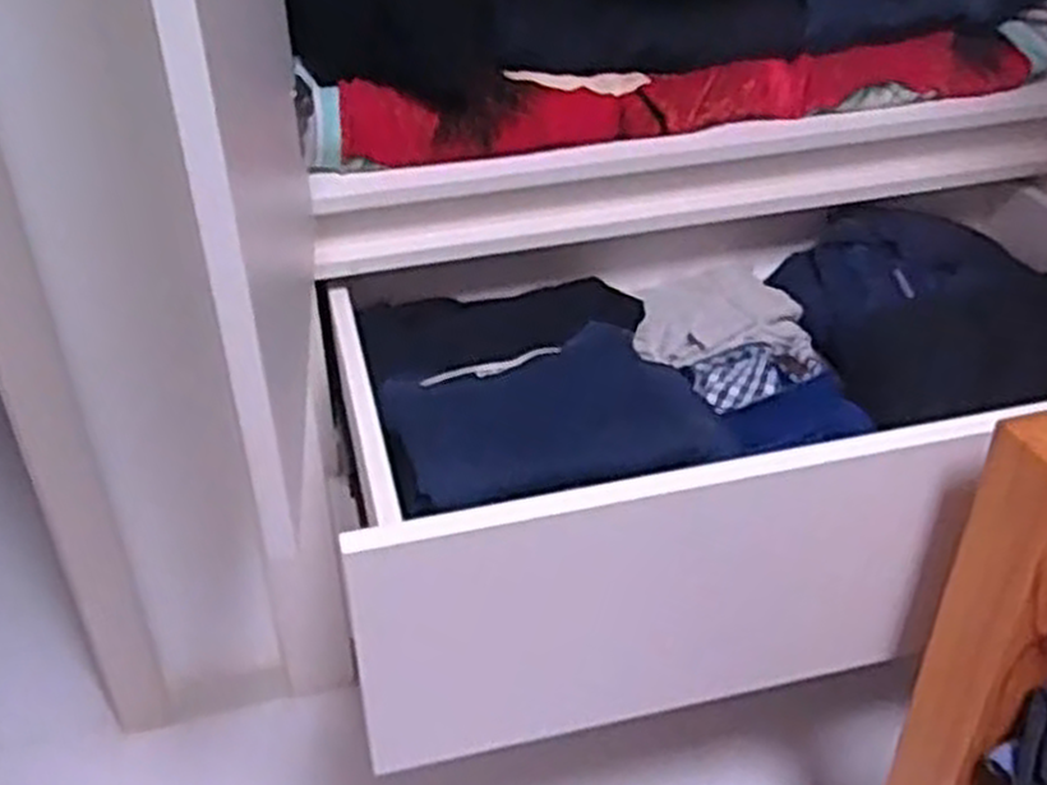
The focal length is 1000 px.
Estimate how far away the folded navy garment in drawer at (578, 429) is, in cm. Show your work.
Edges: (396, 440), (690, 384)
Physical size ≈ 25.9 cm
Apparent size = √((690 − 396)² + (440 − 384)²) = 299 px
Distance = focal length × physical size / apparent size = 1000 × 25.9 / 299 = 86.6 cm
